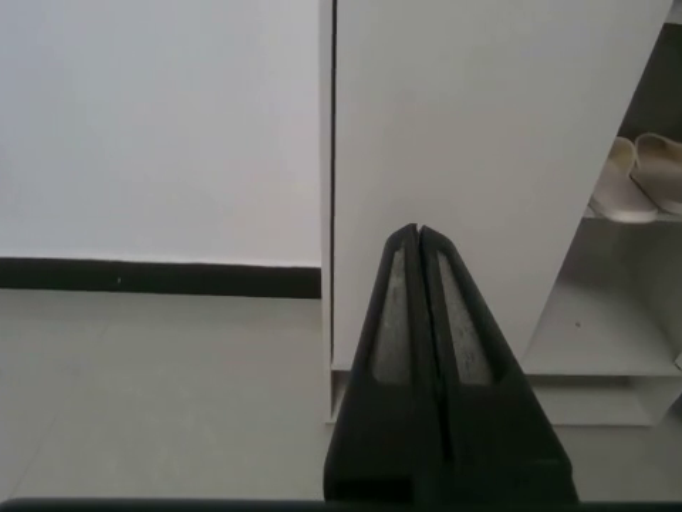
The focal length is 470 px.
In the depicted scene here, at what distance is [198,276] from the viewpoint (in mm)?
688

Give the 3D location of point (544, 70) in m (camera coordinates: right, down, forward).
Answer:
(0.128, -0.117, 0.285)

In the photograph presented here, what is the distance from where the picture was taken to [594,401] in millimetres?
575

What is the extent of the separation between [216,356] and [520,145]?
0.479 m

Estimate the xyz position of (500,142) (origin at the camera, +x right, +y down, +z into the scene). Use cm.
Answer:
(11.0, -7.8, 31.6)

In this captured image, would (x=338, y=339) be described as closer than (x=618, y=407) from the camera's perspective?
Yes

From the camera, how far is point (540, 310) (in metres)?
0.426

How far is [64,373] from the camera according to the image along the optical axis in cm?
62.0

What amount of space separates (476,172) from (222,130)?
338mm

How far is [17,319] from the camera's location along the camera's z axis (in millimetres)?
683

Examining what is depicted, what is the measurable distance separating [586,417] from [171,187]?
1.963 ft

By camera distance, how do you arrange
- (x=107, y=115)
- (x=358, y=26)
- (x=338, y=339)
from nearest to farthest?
(x=358, y=26), (x=338, y=339), (x=107, y=115)

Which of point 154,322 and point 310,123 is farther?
point 154,322

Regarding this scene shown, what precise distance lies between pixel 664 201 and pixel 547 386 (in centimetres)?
28.9

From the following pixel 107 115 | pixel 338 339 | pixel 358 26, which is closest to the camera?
pixel 358 26

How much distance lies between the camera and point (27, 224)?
0.654 m

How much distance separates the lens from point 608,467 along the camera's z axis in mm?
527

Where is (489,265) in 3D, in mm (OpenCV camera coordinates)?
(126, 8, 388)

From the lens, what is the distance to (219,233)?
2.132 feet

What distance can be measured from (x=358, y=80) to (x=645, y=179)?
337mm

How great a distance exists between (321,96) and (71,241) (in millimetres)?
524

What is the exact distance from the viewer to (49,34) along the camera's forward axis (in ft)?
1.659

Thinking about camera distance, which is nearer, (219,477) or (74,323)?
(219,477)
